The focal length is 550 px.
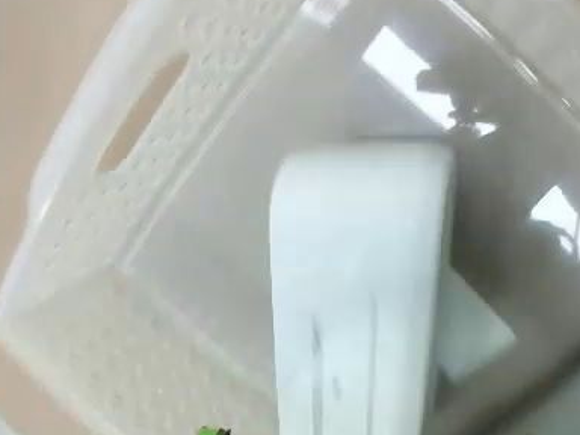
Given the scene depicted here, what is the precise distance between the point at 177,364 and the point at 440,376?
12.0cm

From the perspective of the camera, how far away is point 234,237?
0.246m

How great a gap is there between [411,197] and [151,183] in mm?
137

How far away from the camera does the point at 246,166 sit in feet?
0.769

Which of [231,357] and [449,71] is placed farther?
[231,357]

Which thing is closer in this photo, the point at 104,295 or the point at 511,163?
the point at 511,163

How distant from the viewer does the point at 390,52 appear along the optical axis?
19.8 cm

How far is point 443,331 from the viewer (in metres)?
0.215

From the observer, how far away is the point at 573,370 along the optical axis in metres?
0.193

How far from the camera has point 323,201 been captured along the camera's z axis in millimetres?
155

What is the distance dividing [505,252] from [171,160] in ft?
0.480

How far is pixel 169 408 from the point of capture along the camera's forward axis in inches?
8.79

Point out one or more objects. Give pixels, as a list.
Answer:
- box (360,345)

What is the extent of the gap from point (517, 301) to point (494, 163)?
5.6 cm

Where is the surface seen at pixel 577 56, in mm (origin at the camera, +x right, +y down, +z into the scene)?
(99, -60, 171)

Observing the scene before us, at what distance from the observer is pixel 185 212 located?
0.253m

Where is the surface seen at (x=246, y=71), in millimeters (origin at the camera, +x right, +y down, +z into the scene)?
(-18, -60, 220)
